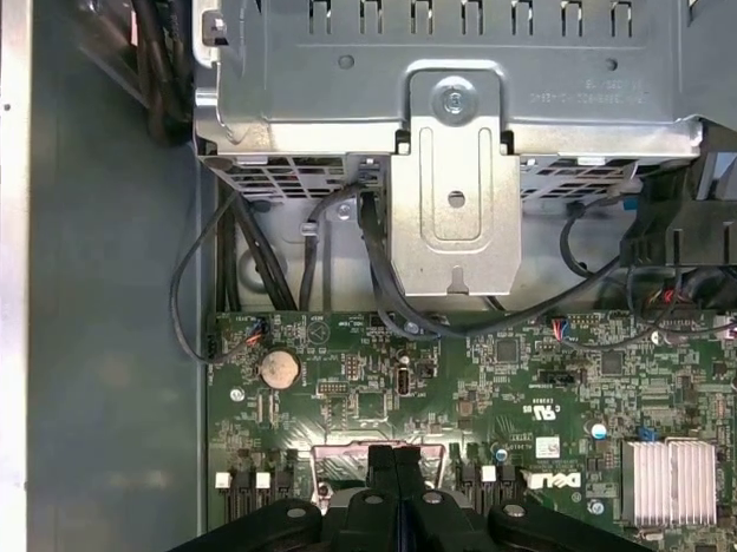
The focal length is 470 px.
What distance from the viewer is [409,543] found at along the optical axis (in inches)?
4.31

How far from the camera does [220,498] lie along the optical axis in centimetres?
24.7

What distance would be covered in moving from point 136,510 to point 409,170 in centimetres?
16.4

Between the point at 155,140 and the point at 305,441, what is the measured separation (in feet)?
0.543

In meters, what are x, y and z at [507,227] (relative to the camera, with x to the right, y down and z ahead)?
(0.051, -0.018, 0.174)

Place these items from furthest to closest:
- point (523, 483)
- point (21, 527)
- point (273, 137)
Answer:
1. point (523, 483)
2. point (273, 137)
3. point (21, 527)

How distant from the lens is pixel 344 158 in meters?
0.183

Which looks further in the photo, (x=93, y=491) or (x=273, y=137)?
(x=273, y=137)

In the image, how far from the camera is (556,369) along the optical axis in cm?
25.4

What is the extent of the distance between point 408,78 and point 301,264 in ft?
0.419

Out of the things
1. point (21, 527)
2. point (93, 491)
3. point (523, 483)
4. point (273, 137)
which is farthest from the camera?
point (523, 483)

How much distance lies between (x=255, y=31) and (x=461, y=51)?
0.245ft

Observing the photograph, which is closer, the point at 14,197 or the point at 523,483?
the point at 14,197

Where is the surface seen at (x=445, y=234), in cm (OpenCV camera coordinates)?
(2.8, -1.5, 17.3)

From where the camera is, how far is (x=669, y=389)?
256 millimetres

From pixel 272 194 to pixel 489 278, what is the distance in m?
0.128

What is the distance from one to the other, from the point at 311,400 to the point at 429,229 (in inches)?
4.99

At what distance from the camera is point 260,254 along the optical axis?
26.1cm

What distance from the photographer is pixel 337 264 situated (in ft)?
0.882

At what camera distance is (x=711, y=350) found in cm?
25.7

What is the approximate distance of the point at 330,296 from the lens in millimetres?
268

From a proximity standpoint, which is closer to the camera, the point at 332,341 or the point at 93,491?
the point at 93,491

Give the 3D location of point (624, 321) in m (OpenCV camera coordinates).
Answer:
(0.141, 0.025, 0.257)
